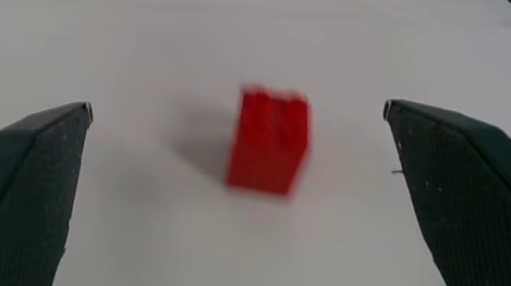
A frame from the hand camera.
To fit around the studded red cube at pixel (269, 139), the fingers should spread 3.1 cm.
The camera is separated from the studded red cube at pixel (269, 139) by 18.2 cm.
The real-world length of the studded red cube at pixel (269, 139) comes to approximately 4.7 cm.
